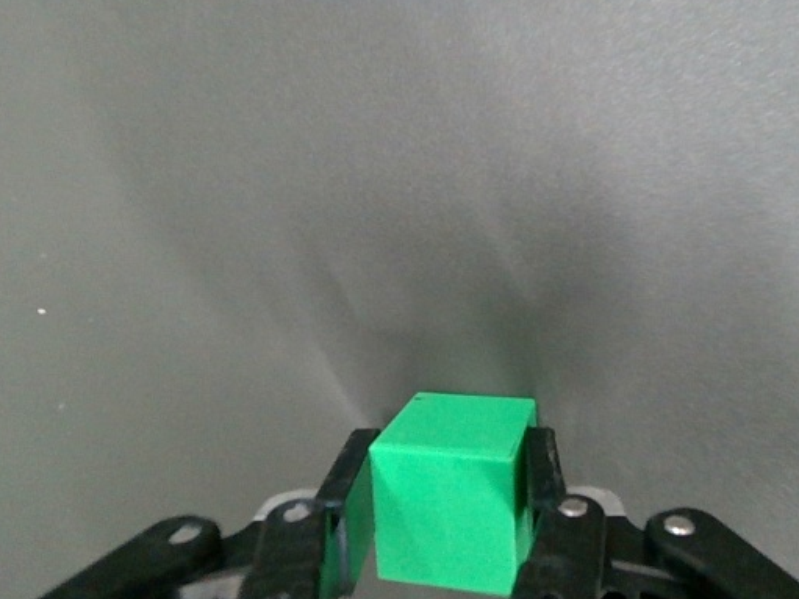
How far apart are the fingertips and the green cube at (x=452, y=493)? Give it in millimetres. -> 30 mm.
